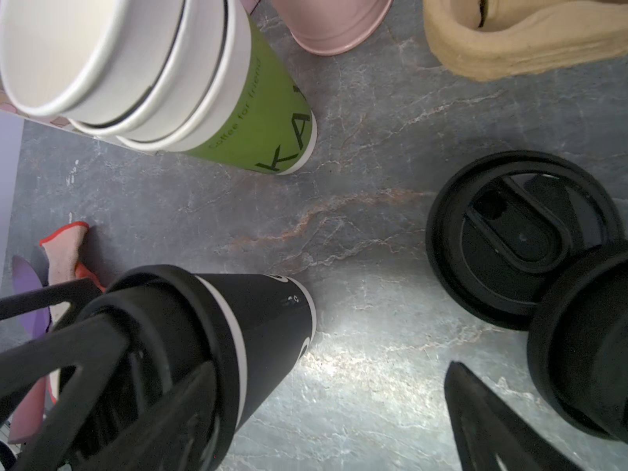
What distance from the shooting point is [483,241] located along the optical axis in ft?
0.43

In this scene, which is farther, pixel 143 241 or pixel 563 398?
pixel 143 241

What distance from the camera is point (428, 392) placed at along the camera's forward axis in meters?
0.17

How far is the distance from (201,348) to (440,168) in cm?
16.4

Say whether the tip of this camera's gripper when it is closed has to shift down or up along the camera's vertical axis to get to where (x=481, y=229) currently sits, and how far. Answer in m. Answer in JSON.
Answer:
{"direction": "up", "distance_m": 0.052}

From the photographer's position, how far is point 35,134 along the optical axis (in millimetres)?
405

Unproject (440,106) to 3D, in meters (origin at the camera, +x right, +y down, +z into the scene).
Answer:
(0.085, -0.081, 0.171)

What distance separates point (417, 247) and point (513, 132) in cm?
8.6

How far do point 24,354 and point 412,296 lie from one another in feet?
0.58

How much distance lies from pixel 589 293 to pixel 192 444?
0.525 ft

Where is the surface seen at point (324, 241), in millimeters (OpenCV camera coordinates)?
(9, 4, 203)

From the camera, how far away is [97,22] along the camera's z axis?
0.08 meters

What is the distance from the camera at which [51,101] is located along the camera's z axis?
0.290 feet

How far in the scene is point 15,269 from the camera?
390mm

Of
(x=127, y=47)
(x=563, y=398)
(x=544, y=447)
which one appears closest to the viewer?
(x=544, y=447)

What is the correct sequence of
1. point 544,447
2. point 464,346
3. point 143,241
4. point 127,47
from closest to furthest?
point 544,447 → point 127,47 → point 464,346 → point 143,241

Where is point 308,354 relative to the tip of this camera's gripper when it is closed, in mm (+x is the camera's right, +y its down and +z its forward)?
(-9, 36, 109)

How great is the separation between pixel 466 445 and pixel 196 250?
243 millimetres

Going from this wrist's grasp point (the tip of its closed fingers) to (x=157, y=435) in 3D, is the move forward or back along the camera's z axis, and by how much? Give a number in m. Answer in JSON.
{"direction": "back", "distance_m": 0.027}

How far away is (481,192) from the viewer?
130 mm

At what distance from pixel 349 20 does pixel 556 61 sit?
0.412ft

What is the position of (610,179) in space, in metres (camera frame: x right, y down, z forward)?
(0.160, -0.028, 0.133)

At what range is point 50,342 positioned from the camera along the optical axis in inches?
3.43

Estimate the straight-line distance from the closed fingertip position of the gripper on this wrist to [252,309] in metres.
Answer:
0.05

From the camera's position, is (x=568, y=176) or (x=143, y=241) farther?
(x=143, y=241)

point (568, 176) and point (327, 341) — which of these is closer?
point (568, 176)

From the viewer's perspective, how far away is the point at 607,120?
134 mm
